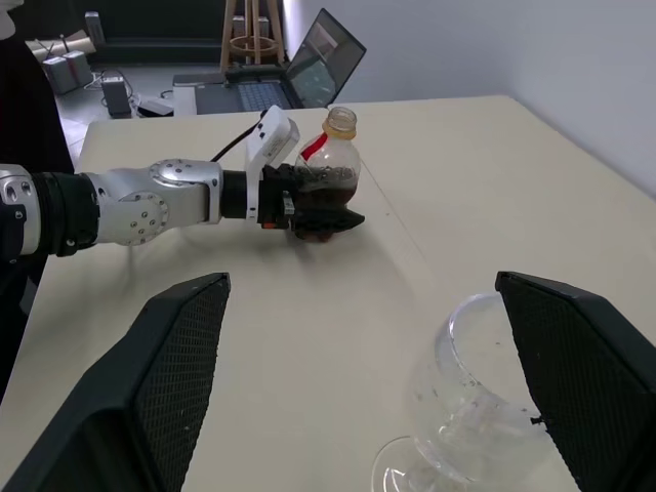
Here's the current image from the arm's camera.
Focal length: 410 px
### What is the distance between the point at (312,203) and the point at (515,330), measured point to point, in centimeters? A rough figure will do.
33 centimeters or so.

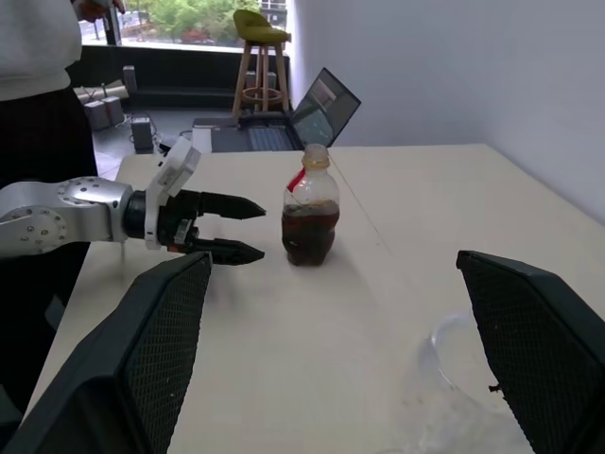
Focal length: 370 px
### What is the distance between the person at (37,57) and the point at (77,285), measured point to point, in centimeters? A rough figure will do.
39 centimeters or so.

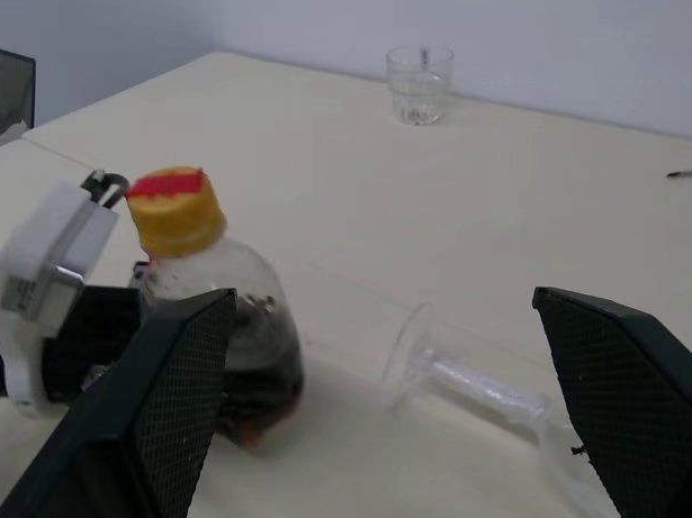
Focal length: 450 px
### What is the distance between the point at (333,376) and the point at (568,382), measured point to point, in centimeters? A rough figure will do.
23 centimeters or so.

